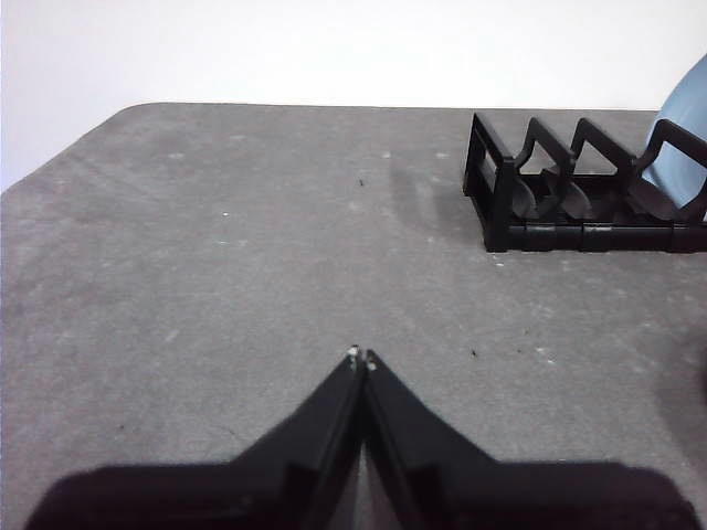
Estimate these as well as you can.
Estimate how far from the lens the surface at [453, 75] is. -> The surface at [453, 75] is at a depth of 73 cm.
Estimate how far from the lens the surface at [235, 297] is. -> The surface at [235, 297] is at a depth of 35 cm.
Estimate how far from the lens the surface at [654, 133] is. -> The surface at [654, 133] is at a depth of 47 cm.
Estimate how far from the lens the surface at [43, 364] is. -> The surface at [43, 364] is at a depth of 29 cm.
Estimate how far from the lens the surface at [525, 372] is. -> The surface at [525, 372] is at a depth of 29 cm.
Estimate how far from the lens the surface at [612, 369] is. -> The surface at [612, 369] is at a depth of 29 cm.
